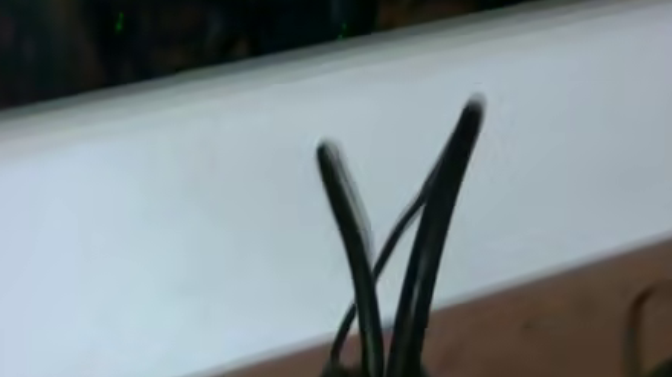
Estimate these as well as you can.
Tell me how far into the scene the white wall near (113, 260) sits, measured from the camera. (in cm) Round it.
57
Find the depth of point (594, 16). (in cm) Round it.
57
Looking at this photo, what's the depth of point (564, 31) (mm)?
571
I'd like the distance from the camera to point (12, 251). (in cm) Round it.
55
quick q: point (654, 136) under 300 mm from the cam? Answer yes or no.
No
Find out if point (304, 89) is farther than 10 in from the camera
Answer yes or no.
Yes
